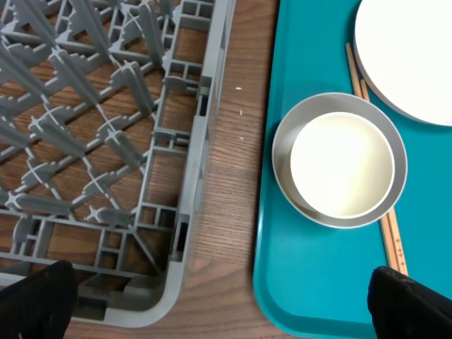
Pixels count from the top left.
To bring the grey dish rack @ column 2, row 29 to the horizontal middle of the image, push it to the right.
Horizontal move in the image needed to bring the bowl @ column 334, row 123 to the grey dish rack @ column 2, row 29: left.
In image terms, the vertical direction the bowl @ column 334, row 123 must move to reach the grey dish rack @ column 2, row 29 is up.
